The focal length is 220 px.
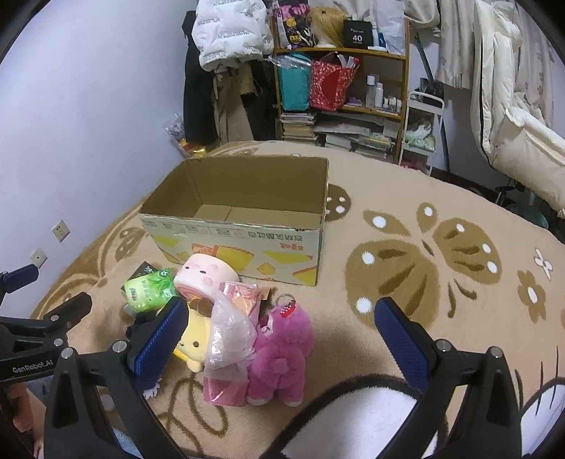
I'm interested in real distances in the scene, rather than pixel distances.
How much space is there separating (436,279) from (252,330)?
0.27m

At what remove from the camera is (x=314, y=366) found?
21.3cm

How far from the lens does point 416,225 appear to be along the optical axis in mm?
347

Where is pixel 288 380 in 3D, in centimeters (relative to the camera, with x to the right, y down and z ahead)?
(0.6, 14.5, 17.7)

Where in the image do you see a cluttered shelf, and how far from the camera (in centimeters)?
(343,87), 87.6 centimeters

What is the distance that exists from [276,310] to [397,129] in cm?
116.2

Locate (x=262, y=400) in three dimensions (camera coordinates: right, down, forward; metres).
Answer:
(-0.019, 0.166, 0.167)

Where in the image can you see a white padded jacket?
(515, 115)

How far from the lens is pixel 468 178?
105.8 cm

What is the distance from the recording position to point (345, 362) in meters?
0.21

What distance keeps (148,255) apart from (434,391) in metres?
0.42

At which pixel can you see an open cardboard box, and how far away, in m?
(243, 241), 0.242 m

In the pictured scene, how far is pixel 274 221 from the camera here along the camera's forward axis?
1.235 feet

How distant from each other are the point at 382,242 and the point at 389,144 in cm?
95.6

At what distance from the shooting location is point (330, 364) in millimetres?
212

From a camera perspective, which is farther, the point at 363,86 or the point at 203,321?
the point at 363,86

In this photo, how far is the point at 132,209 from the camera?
1.592 ft

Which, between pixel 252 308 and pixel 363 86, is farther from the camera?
pixel 363 86

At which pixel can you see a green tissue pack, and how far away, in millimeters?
(150, 289), 250 millimeters

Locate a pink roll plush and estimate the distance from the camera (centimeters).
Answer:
(205, 277), 25.0 centimeters

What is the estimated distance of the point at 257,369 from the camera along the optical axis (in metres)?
0.18

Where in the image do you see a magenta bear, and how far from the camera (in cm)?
[282,355], 18.6 cm

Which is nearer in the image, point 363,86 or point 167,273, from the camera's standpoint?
point 167,273
